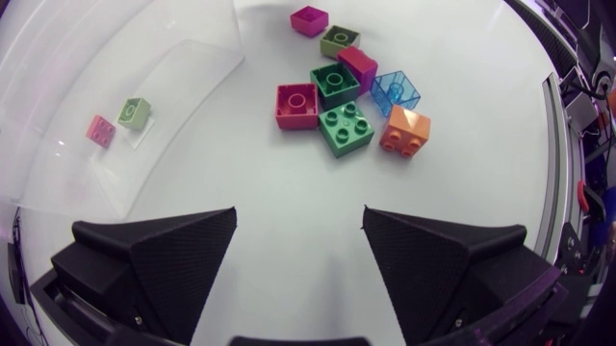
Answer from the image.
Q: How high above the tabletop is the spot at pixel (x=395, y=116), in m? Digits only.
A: 0.030
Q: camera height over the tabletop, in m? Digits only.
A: 0.158
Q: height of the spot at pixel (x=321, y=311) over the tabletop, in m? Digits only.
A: 0.000
